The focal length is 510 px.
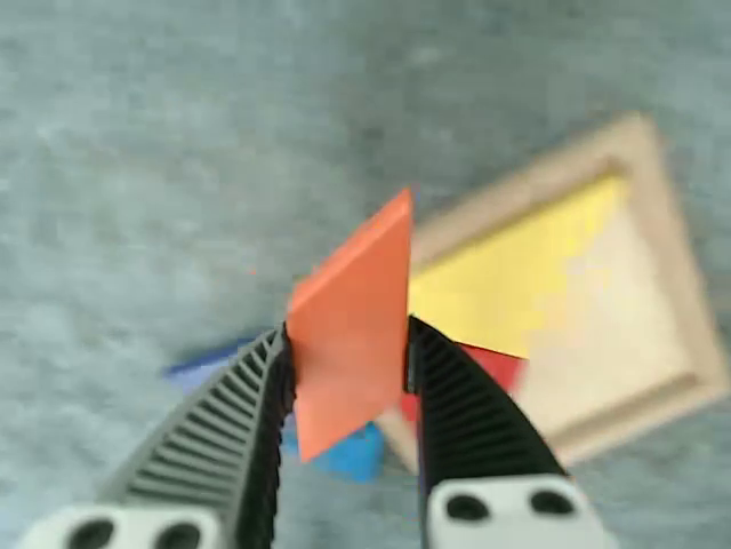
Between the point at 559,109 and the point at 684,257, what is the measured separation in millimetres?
67

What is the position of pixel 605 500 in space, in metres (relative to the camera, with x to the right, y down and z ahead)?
(0.106, 0.097, 0.226)

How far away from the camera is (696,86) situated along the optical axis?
0.512 feet

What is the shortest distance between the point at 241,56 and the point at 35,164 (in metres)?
0.071

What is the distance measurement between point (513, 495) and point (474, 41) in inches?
4.86

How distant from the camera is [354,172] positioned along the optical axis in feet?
0.532

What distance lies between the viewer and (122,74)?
14.8 centimetres

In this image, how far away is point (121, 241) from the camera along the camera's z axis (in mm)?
168

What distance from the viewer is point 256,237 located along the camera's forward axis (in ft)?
0.556

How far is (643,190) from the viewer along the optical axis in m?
0.164

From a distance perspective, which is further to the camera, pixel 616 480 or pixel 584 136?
pixel 616 480

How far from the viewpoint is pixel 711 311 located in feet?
0.619

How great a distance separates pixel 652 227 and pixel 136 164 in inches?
6.52

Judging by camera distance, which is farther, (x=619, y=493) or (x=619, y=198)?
(x=619, y=493)

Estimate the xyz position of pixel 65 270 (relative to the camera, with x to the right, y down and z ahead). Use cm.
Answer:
(-9.8, -0.2, 17.1)

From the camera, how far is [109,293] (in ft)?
0.576

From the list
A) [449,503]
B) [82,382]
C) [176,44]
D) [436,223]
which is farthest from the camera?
[82,382]

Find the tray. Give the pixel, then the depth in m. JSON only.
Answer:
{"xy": [674, 287], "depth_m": 0.178}
